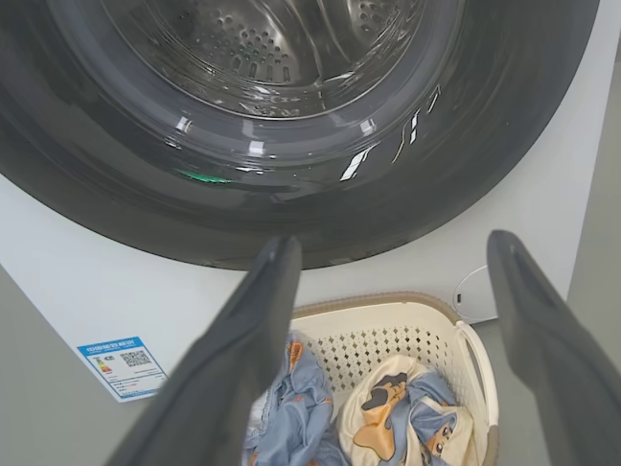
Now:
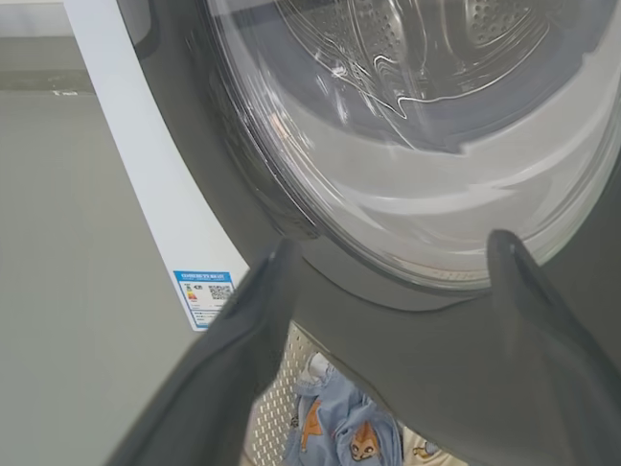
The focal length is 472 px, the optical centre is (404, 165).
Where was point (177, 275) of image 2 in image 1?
[82, 350]
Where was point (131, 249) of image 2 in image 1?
[43, 326]
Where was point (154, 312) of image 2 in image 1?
[76, 390]
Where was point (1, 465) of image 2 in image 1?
out of view
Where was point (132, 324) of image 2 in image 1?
[53, 409]
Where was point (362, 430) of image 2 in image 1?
out of view
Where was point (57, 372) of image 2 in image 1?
out of view
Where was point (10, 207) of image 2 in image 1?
out of view
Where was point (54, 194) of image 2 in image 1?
out of view
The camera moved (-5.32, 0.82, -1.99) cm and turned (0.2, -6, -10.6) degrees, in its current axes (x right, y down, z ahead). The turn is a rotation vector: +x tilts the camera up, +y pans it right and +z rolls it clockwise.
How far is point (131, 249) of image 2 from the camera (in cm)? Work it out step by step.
Same point in image 1: (43, 326)
Lens distortion: too large to triangulate
Depth by eye ~ 73.8 cm
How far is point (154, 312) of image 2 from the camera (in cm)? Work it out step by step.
Same point in image 1: (76, 390)
Lens distortion: too large to triangulate
Depth by eye ~ 64.0 cm
